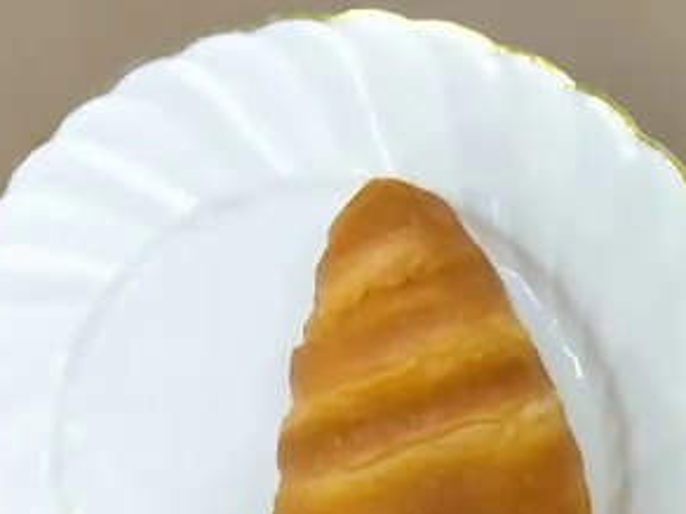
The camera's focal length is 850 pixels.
### Tell me which of the spot at (x=109, y=52) and the spot at (x=661, y=240) is more distant from the lens.
the spot at (x=109, y=52)

### Tell me which of the spot at (x=318, y=423) and the spot at (x=76, y=88) is more distant from the lens.
the spot at (x=76, y=88)

### distance from camera to the spot at (x=85, y=470)? Round it.
21 cm

### Camera-to-spot at (x=565, y=17) range? Round it.
20 cm

### Find the depth of the spot at (x=90, y=454). Round it.
21 cm

### Please compute the straight-line distance between the spot at (x=76, y=88) and the spot at (x=661, y=240). Round it.
16 cm

